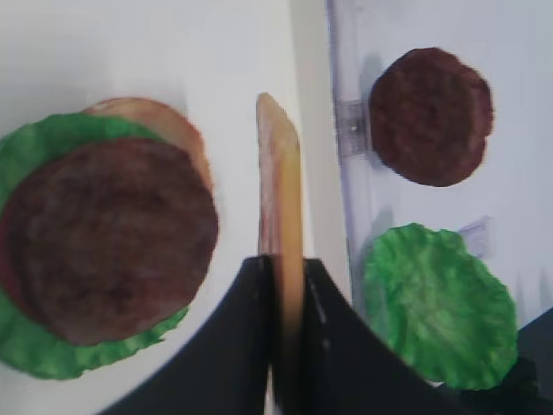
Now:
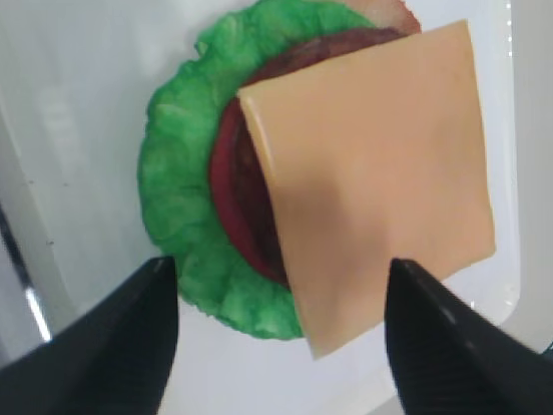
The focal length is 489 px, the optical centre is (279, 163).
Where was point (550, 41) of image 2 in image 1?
[325, 149]
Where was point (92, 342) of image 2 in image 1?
on the gripper
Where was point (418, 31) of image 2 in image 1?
[197, 140]
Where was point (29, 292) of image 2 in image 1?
out of view
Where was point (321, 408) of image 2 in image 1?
out of view
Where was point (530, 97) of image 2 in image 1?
[317, 191]
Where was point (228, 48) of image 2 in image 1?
[22, 149]
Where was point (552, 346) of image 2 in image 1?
hidden
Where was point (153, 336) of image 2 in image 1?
on the gripper
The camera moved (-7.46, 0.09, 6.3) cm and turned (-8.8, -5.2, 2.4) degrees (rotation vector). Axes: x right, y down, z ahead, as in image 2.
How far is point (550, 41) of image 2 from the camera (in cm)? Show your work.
In image 1: (325, 149)
Lens distortion: small
Corrected for the turn = (325, 149) rotated by (8.8, 5.2, -2.4) degrees = (369, 69)
Shift in x = 369 - 550 = -181 px
Pixels from centre = 369 - 279 = 90 px
Depth = (focal length · move right - pixels from centre · move ahead) / shift = (489 · (-7.46) - 90 · 6.3) / (-181) = (-3647.94 - 567) / (-181) = -4214.94 / (-181) = 23.3 cm
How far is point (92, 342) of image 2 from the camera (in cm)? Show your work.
In image 1: it moves with the camera, so can't triangulate
Depth ≈ 8.0 cm
